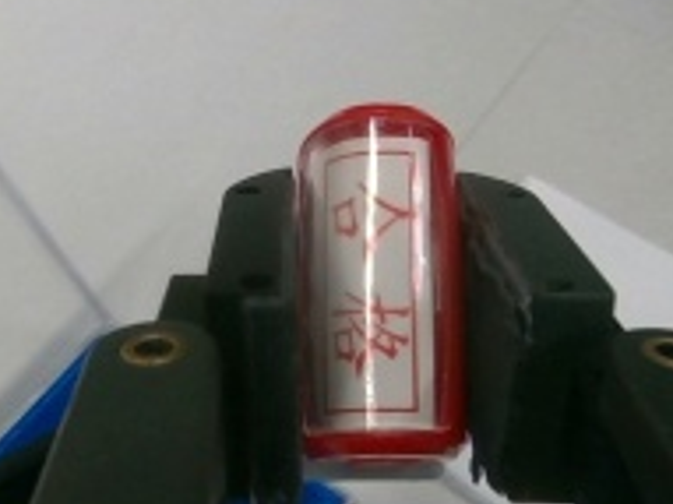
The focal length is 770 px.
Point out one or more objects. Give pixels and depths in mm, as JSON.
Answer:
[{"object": "red stamp", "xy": [375, 304], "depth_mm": 99}]

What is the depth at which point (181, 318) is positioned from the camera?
0.088 meters

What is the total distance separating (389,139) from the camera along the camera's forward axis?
10.4 centimetres

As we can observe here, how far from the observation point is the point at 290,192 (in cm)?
10.8

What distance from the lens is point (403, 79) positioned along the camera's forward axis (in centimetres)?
29.5

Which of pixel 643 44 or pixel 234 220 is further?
pixel 643 44

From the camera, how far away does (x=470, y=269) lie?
4.01 inches

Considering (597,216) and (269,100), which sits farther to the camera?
(269,100)

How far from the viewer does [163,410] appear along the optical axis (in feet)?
0.224

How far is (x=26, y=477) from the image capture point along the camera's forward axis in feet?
0.241

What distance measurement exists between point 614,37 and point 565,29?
0.020m

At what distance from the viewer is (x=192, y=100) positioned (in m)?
0.284

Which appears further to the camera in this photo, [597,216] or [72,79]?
[72,79]

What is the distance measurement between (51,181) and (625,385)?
0.749ft

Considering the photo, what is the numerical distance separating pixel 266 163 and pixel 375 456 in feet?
0.607

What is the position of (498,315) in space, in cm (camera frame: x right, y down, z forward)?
(1.9, 0.8, 9.0)

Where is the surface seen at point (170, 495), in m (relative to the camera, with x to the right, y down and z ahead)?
(-0.013, 0.019, 0.058)
